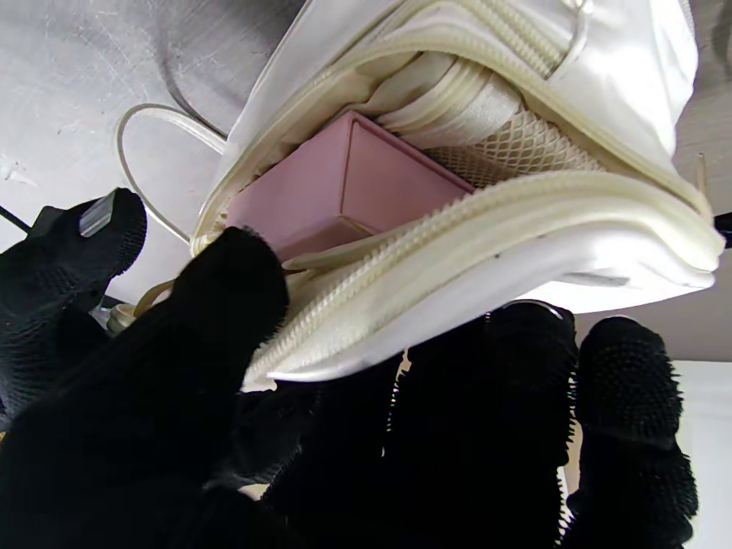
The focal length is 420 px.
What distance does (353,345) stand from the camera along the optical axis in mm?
87

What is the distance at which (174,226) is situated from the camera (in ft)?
1.548

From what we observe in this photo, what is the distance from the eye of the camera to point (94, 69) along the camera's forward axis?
11.26 inches

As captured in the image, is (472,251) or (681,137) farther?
(681,137)

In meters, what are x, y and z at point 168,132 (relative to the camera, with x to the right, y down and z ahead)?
(-0.147, -0.106, 0.324)

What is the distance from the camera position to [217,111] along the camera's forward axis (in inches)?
11.38

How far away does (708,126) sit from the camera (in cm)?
19.0

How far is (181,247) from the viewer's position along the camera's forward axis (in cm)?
51.2

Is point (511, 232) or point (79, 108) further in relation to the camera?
point (79, 108)

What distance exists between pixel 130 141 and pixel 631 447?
1.287ft

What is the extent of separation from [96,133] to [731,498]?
643mm

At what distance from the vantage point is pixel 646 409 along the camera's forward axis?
0.260 ft

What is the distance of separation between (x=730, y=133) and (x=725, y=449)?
349 millimetres

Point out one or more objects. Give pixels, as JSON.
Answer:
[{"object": "pink box", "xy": [338, 191]}]

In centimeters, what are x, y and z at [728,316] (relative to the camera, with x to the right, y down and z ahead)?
(31.4, 3.6, 34.0)

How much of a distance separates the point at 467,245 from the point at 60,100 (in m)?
0.369

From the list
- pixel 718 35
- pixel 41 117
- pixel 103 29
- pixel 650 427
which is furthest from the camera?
pixel 41 117

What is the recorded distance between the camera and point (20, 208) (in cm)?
53.7
